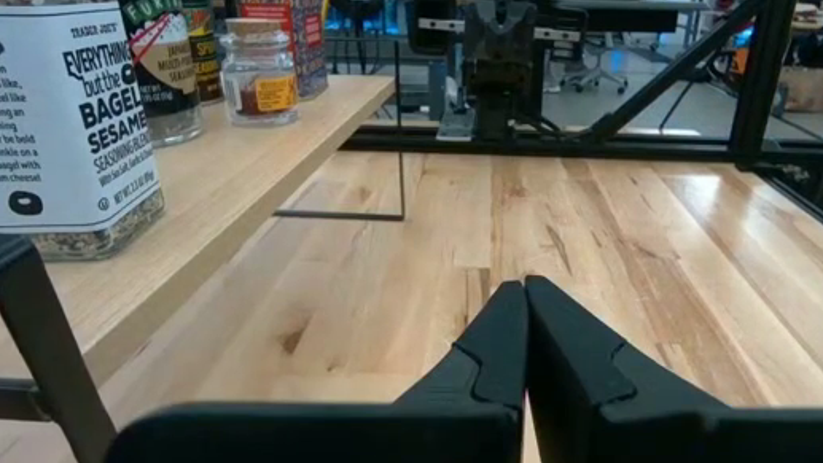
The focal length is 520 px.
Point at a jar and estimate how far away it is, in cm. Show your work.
Pixel: (260, 78)
Opposite edges: (255, 20), (263, 124)
Span in pixels = √((263 - 255)² + (124 - 20)²) = 104 px
Actual span ≈ 6.1 cm
Distance = focal length · actual span / span in pixels = 520 · 6.1 / 104 = 30.5 cm
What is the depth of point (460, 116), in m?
0.891
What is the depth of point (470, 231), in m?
0.555
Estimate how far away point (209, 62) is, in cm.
35.8
